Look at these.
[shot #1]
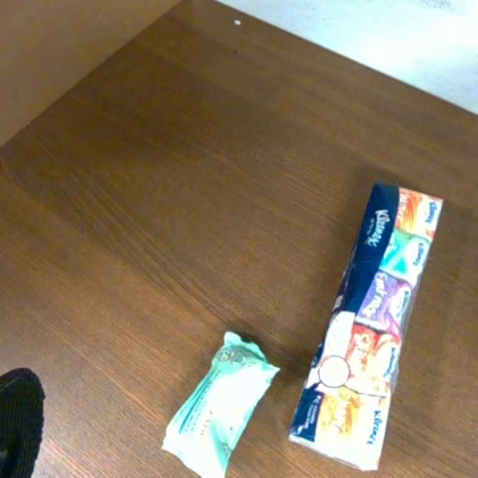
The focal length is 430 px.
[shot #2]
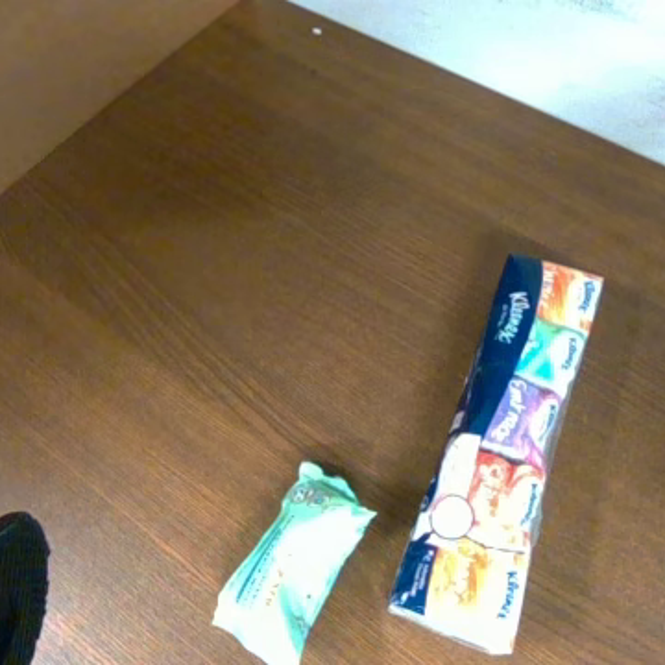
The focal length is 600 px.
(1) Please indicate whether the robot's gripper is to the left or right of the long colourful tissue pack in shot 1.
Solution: left
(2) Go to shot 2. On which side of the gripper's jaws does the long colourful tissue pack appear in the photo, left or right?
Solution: right
